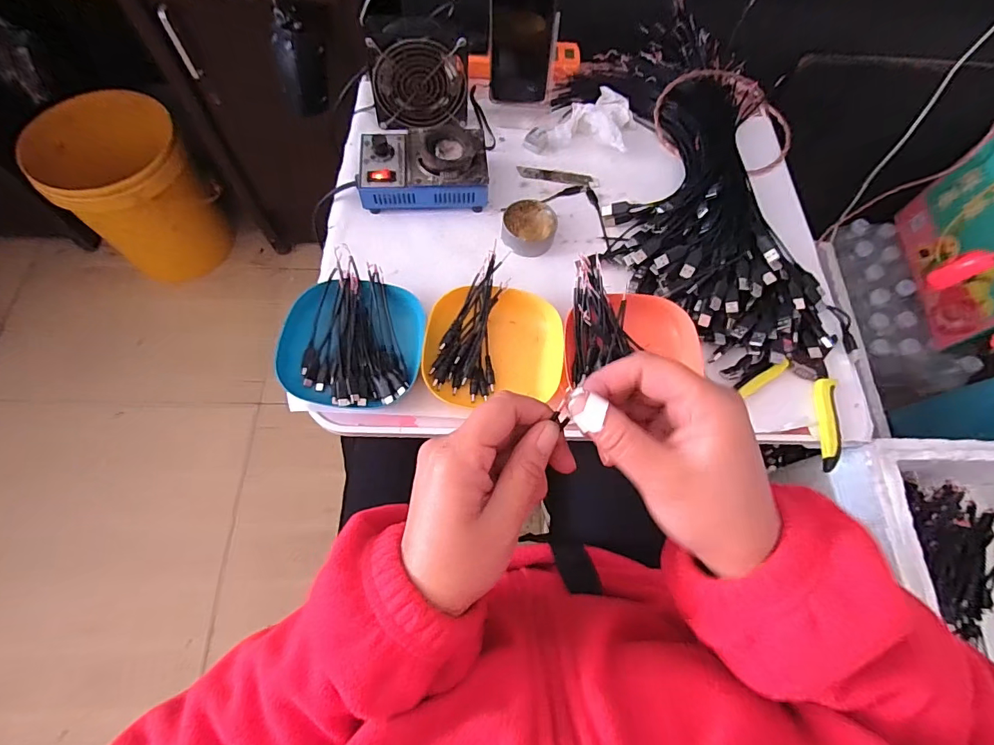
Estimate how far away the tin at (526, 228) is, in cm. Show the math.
Endpoints: (529, 199), (529, 257)
Physical size: about 7.0 cm
Apparent size = 257 - 199 = 58 px
Focal length: about 470 px
Distance = focal length * physical size / apparent size = 470 * 7.0 / 58 = 56.7 cm
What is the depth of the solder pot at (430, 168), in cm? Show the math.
Endpoints: (355, 179), (489, 178)
Physical size: about 16.2 cm
Apparent size = sqrt((489 - 355)^2 + (179 - 178)^2) = 134 px
Distance = focal length * physical size / apparent size = 470 * 16.2 / 134 = 56.8 cm
